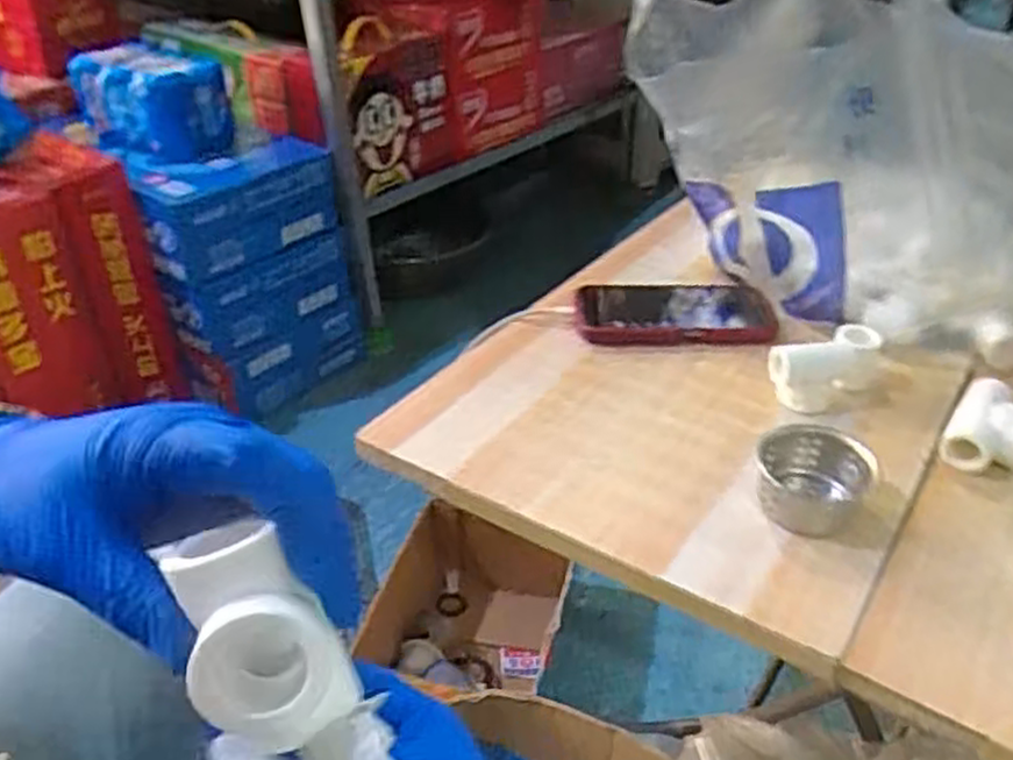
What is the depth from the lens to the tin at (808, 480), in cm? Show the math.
Edges: (756, 479), (877, 479)
Physical size parallel to the image plane ≈ 7.8 cm
Apparent size = 877 - 756 = 121 px
Focal length ≈ 860 px
Distance = focal length × physical size / apparent size = 860 × 7.8 / 121 = 55.4 cm
